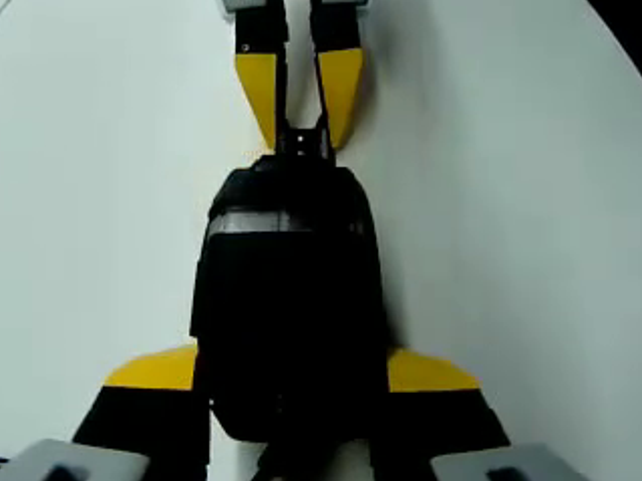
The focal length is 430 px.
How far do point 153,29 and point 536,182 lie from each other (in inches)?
10.48

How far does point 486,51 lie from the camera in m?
0.246

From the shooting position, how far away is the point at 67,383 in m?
0.153

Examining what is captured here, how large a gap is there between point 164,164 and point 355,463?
16.4cm

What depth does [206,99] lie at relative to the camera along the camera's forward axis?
0.736 ft

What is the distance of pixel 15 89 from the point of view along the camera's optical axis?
0.232 meters

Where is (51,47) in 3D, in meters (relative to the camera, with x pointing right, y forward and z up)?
(-0.207, 0.252, 0.137)

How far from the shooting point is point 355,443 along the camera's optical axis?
0.149 metres

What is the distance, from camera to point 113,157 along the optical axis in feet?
0.675

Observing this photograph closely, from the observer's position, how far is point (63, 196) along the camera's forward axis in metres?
0.194

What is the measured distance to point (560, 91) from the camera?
9.12 inches

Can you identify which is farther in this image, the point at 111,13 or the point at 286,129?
the point at 111,13

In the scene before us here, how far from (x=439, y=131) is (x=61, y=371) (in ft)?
0.718

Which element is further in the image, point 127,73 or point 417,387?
point 127,73

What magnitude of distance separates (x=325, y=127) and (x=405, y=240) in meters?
0.067

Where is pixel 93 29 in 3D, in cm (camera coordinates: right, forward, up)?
(-17.4, 25.9, 15.2)

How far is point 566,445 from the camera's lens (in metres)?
0.144

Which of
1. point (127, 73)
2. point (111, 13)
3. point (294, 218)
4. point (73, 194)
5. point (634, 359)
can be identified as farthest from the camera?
point (111, 13)

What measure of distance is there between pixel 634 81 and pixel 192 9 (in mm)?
341

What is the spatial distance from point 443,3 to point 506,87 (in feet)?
0.310

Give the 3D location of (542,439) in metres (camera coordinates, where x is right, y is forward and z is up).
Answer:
(0.090, 0.146, -0.087)

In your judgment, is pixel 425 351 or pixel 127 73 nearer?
pixel 425 351

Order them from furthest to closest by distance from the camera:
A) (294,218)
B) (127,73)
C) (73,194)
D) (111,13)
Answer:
(111,13), (127,73), (73,194), (294,218)
